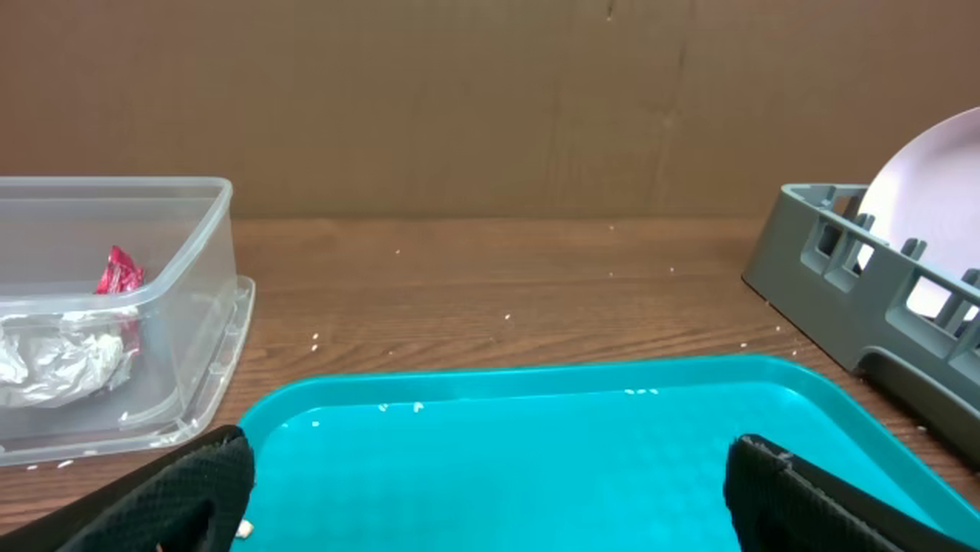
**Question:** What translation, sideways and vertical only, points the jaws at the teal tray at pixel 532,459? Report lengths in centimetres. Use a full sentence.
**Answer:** The alignment correction needed for the teal tray in the gripper's own frame is 2.5 centimeters right and 16.1 centimeters down.

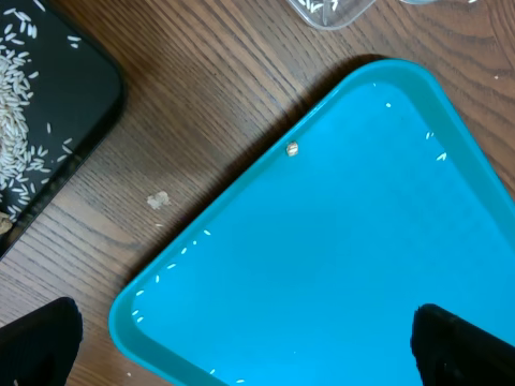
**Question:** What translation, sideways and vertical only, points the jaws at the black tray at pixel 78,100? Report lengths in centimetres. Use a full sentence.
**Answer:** The alignment correction needed for the black tray at pixel 78,100 in the gripper's own frame is 10.2 centimeters left and 3.1 centimeters up.

